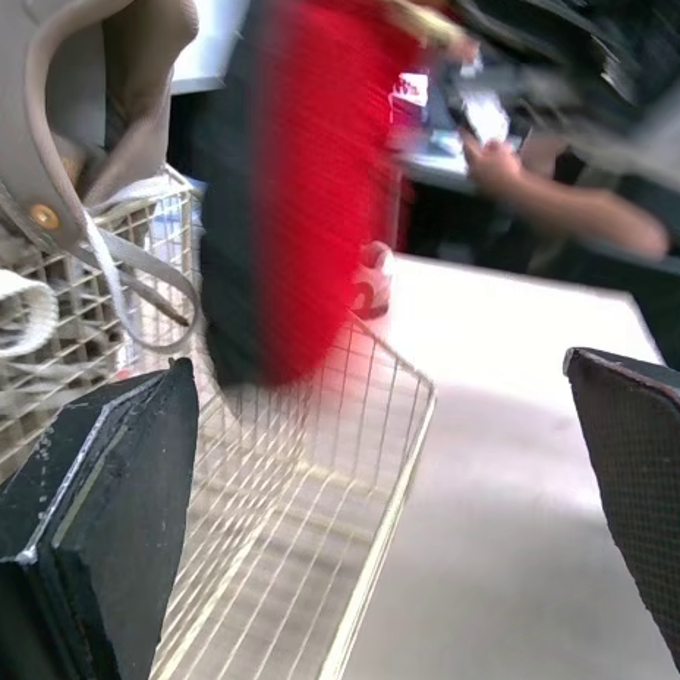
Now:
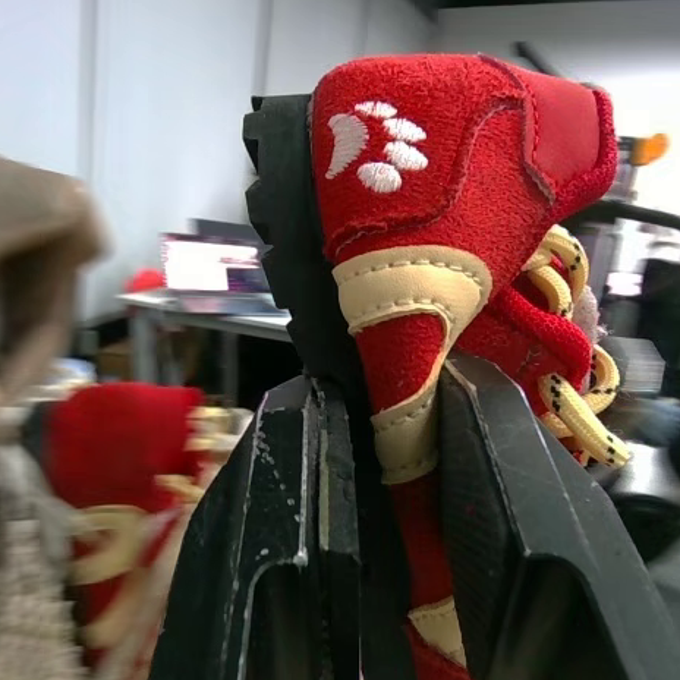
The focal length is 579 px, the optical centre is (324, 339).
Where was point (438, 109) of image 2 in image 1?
out of view
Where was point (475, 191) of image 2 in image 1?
out of view
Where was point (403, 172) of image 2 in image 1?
out of view
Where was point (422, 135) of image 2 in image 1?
out of view
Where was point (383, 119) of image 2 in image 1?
out of view
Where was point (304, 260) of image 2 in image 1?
moved
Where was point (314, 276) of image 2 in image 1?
moved
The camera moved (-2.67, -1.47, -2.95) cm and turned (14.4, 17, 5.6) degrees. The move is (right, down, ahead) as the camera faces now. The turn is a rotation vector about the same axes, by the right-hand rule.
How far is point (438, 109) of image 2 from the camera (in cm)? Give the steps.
Match in image 1: out of view, so can't triangulate
Estimated depth ≈ 8.5 cm
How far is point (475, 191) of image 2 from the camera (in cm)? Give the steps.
Match in image 1: out of view, so can't triangulate
Estimated depth ≈ 8.5 cm
